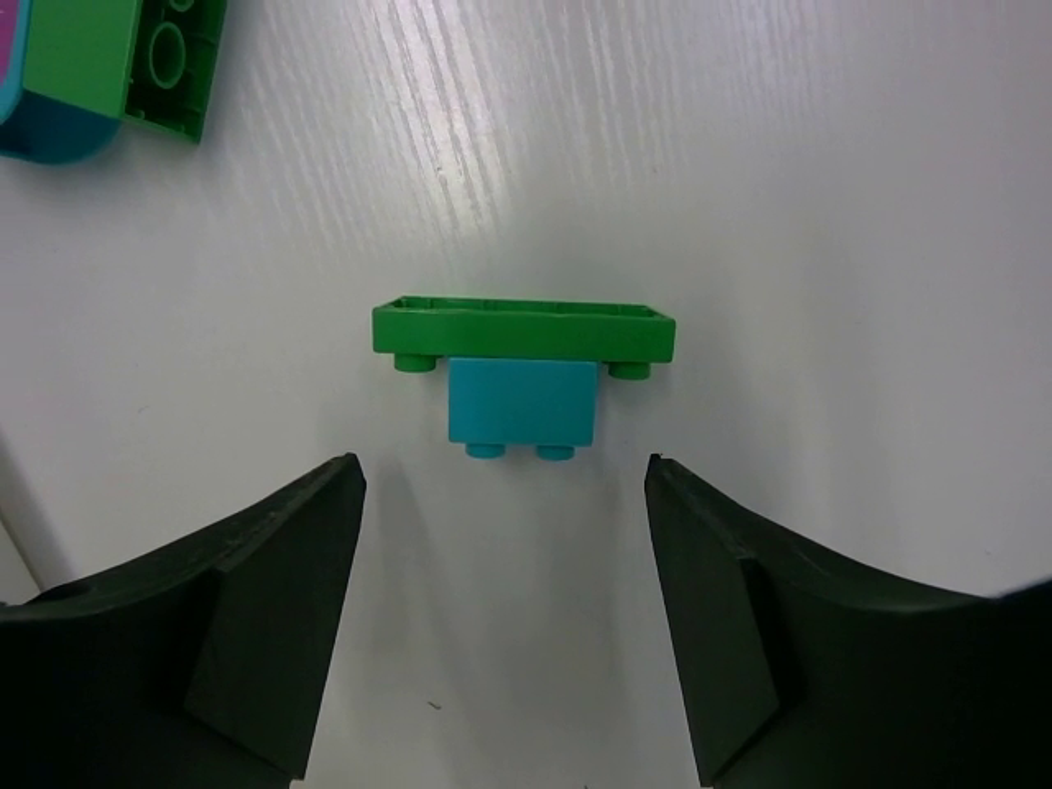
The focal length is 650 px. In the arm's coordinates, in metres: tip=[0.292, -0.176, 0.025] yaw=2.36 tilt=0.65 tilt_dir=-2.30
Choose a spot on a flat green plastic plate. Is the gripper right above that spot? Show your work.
Flat green plastic plate: pixel (521, 326)
Where the gripper would land: (510, 445)
Gap right in the image ≈ 0.004 m
Gap up in the image ≈ 0.035 m
Image right, in the arm's axes = (cos(yaw), sin(yaw)) = (cos(2.36), sin(2.36)) = (-0.710, 0.704)
Image up, in the arm's axes = (-sin(yaw), cos(yaw)) = (-0.704, -0.710)
Move = gap right · image right + gap up · image up = 0.004 · (-0.710, 0.704) + 0.035 · (-0.704, -0.710) = (-0.027, -0.022) m
Goal = tip + move = (0.292, -0.176) + (-0.027, -0.022) = (0.265, -0.198) m
Distance to move = √((-0.027)² + (-0.022)²) = 0.035 m
Lined up (within 0.02 m)? 0.035 ≥ 0.02, so no
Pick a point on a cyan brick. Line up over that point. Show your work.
Cyan brick: pixel (518, 403)
Where the gripper would land: (510, 445)
Gap right in the image ≈ 0.004 m
Gap up in the image ≈ 0.018 m
Image right, in the arm's axes = (cos(yaw), sin(yaw)) = (cos(2.36), sin(2.36)) = (-0.710, 0.704)
Image up, in the arm's axes = (-sin(yaw), cos(yaw)) = (-0.704, -0.710)
Move = gap right · image right + gap up · image up = 0.004 · (-0.710, 0.704) + 0.018 · (-0.704, -0.710) = (-0.016, -0.010) m
Goal = tip + move = (0.292, -0.176) + (-0.016, -0.010) = (0.276, -0.186) m
Distance to move = √((-0.016)² + (-0.010)²) = 0.019 m
Lined up already (within 0.02 m)? 0.019 < 0.02, so yes
